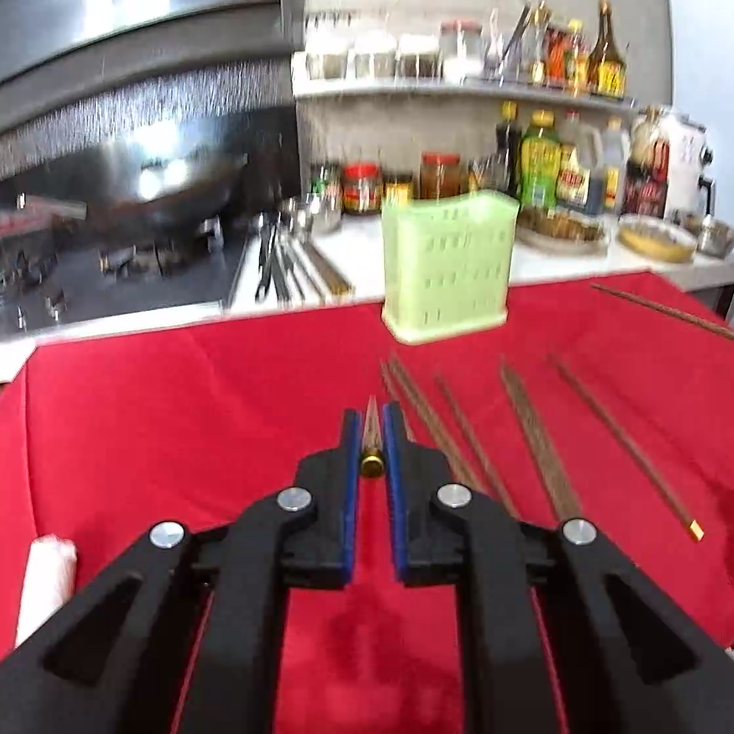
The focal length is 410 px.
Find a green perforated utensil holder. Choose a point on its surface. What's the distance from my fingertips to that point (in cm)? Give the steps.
Where the fingertips would meet: pixel (366, 428), depth ≈ 13.1 cm
Green perforated utensil holder: pixel (446, 252), depth ≈ 39.6 cm
Ahead = object depth - fingertip depth = 39.6 - 13.1 = 26.5 cm
Right of the fingertips ≈ 8.0 cm
Down from the fingertips ≈ -10.5 cm
Distance = sqrt(ahead^2 + right^2 + down^2) = sqrt(26.5^2 + 8.0^2 + (-10.5)^2) = 29.6 cm
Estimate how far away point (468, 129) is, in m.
0.840
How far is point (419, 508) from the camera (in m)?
0.073
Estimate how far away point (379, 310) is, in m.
0.498
